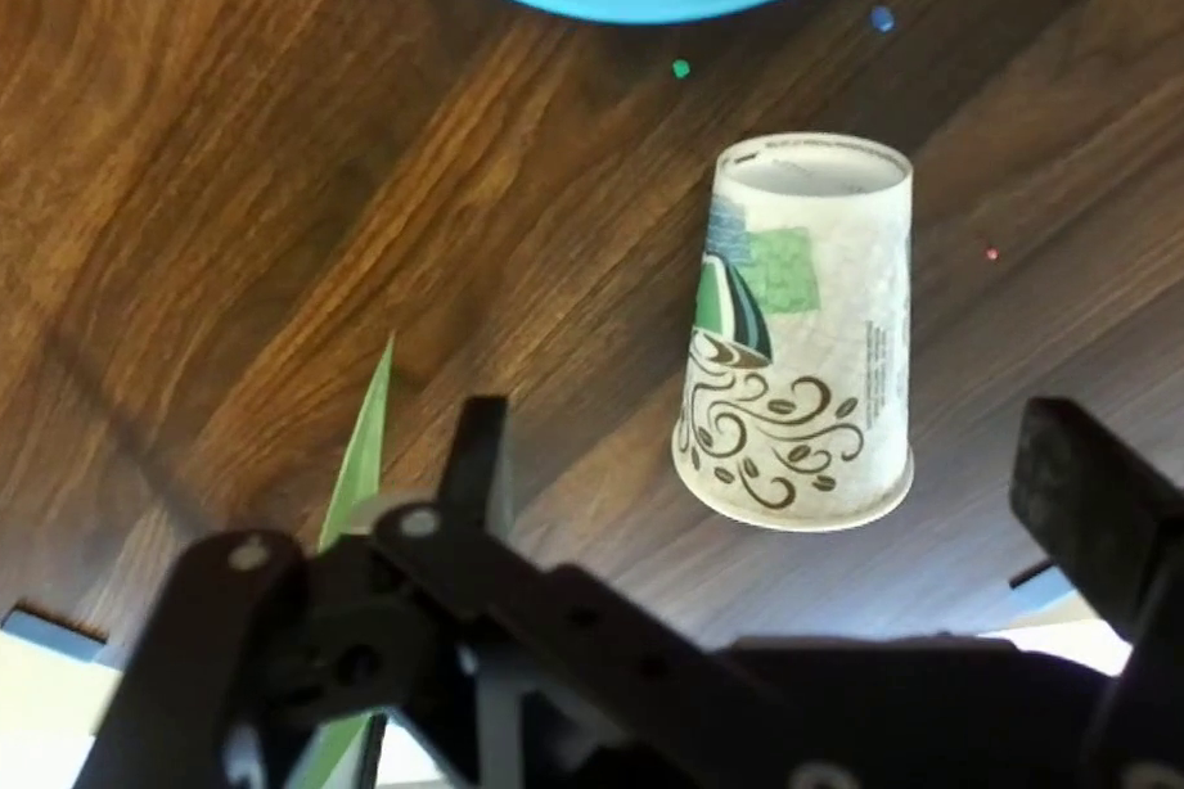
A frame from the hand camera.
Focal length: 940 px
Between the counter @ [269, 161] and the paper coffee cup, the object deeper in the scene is the counter.
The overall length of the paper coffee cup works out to 135 mm.
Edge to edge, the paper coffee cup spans 70 mm.
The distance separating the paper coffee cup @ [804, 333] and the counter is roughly 196 mm.
